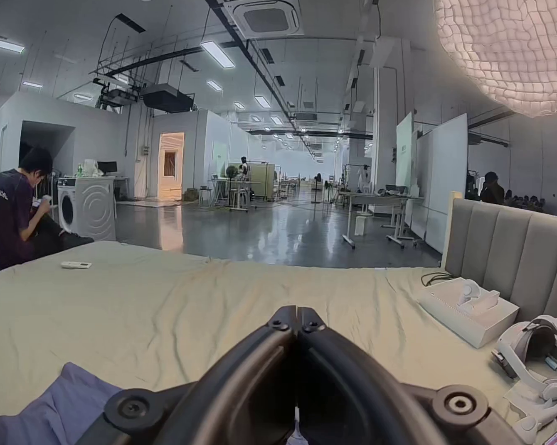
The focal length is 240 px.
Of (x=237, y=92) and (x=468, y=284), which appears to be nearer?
(x=468, y=284)

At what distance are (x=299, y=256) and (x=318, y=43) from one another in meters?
6.09

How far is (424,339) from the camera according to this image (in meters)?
0.50

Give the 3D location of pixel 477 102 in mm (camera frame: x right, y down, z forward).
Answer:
(5905, -3537, 4745)

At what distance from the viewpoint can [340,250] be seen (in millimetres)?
3060

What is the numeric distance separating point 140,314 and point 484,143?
824.6cm

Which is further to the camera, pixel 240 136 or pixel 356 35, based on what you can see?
pixel 240 136

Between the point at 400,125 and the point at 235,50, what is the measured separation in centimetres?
431.6

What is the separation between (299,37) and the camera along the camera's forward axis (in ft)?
17.30

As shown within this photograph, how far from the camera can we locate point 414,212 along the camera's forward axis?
387.7cm

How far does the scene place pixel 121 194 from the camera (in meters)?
6.72

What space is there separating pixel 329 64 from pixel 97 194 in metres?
6.90

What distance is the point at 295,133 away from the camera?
7.08 meters

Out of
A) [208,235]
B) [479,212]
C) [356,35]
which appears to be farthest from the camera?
[356,35]

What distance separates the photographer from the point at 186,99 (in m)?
6.58

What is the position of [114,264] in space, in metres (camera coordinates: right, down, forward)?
(-0.755, 0.198, 0.915)

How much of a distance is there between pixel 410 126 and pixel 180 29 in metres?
5.25

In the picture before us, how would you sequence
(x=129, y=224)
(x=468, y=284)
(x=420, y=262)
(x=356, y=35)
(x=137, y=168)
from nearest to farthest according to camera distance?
(x=468, y=284), (x=420, y=262), (x=129, y=224), (x=356, y=35), (x=137, y=168)

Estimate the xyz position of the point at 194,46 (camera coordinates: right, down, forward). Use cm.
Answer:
(-205.3, -406.7, 430.4)

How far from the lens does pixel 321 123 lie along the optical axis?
279.96 inches

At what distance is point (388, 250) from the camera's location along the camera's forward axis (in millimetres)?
3012

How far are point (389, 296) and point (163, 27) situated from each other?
6.36m

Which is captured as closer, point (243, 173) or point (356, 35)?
point (356, 35)
